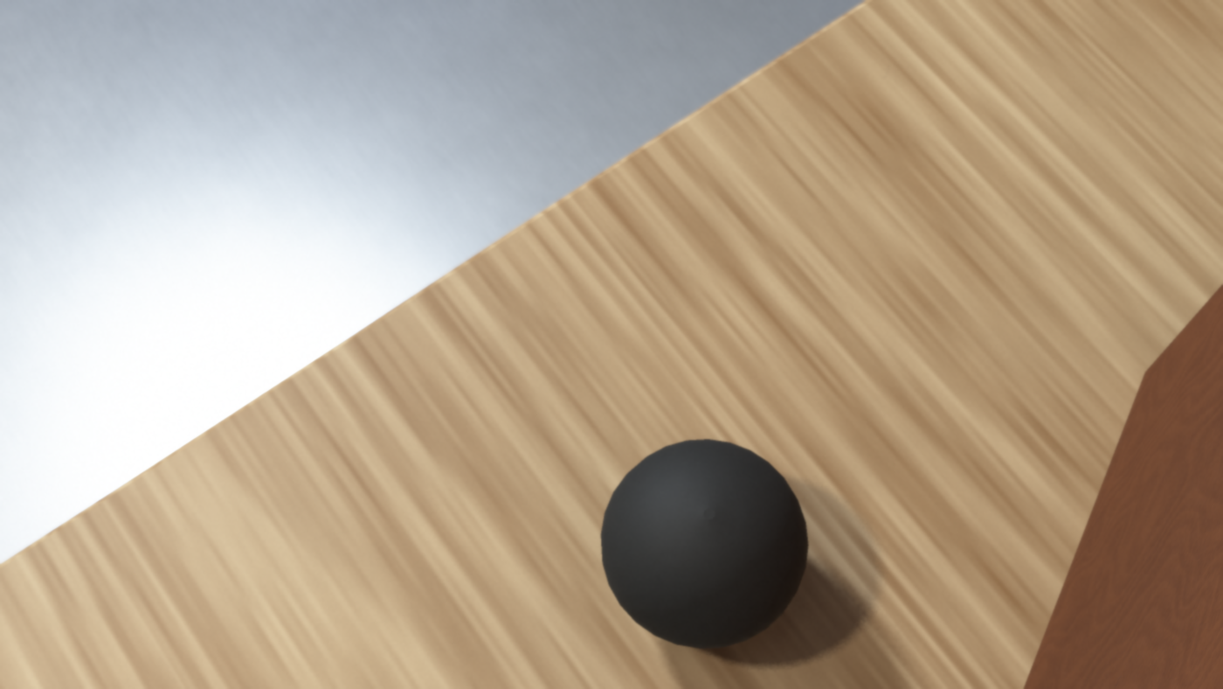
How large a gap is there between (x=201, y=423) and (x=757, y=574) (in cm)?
87.4

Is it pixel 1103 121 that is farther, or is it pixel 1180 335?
pixel 1103 121

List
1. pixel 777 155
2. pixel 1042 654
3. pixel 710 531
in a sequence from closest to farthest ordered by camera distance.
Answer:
pixel 710 531
pixel 1042 654
pixel 777 155

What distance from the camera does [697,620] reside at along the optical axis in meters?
0.289

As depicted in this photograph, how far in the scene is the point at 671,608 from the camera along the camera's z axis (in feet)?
0.948

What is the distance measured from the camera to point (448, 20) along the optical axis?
1.231m

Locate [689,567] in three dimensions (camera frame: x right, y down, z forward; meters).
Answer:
(0.015, 0.043, 0.285)

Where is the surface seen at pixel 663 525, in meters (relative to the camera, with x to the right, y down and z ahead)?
(0.010, 0.035, 0.288)

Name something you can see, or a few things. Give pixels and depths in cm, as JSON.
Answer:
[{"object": "ball", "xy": [704, 544], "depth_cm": 28.5}]

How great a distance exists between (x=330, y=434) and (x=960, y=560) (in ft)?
0.473

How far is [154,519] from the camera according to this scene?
1.087 feet

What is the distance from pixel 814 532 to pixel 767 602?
42 mm

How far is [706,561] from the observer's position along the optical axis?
0.935 ft

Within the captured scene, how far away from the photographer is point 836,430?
0.338 m

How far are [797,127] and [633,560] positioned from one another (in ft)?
0.430

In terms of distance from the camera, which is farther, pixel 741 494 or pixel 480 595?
pixel 480 595

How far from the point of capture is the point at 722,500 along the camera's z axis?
0.288 meters

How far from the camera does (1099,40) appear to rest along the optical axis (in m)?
0.378
